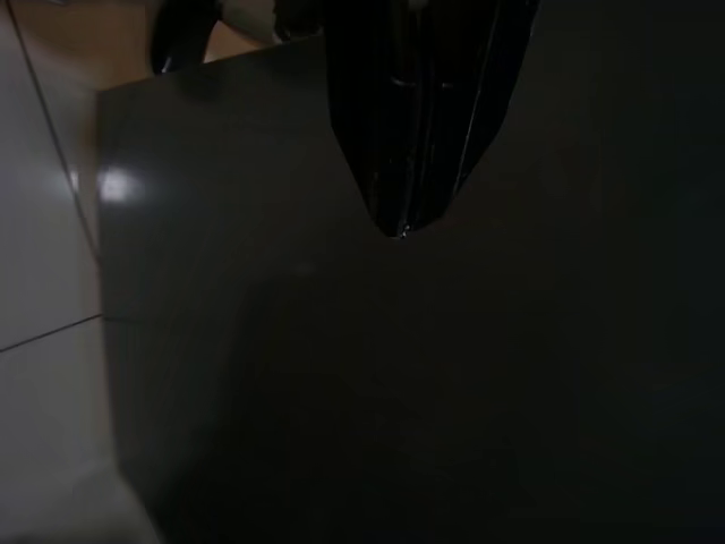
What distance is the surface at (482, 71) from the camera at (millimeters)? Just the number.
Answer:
67
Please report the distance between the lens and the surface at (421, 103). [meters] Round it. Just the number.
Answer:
0.07
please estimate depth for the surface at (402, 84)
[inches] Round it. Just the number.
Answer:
3
